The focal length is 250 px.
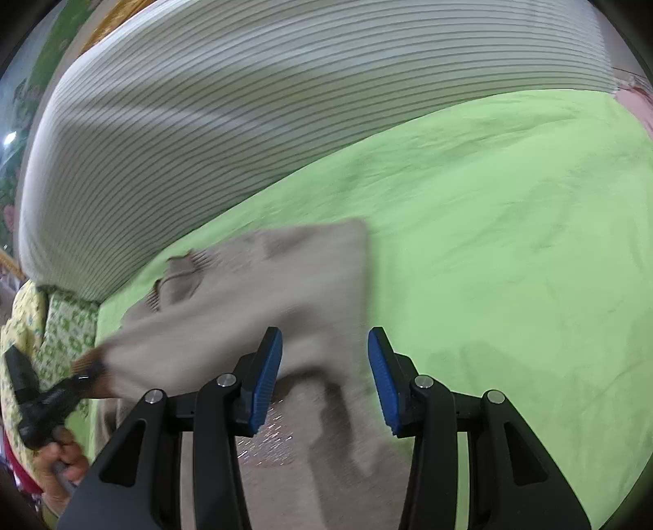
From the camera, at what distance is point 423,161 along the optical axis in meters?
0.240

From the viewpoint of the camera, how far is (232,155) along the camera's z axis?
258 millimetres

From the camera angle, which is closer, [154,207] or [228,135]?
[228,135]

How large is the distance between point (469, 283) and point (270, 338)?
162mm

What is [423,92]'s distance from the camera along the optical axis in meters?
0.223

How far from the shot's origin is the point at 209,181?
276 mm

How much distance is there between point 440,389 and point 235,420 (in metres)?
0.069

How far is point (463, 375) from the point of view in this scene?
14.9 centimetres

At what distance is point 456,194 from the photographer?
21.5 centimetres

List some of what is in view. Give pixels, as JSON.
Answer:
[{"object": "cuff", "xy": [88, 361]}]

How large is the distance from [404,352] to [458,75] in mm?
322

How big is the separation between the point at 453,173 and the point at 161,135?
1.084 ft

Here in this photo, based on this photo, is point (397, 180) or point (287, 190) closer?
point (397, 180)

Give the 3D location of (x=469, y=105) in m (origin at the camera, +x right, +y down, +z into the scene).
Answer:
(0.193, -0.214, 0.230)

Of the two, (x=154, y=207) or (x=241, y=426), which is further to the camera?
(x=154, y=207)

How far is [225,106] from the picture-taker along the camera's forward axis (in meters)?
0.212

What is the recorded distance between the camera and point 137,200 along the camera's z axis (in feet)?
0.871

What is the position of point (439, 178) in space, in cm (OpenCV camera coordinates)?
(12.4, -9.6, 23.0)
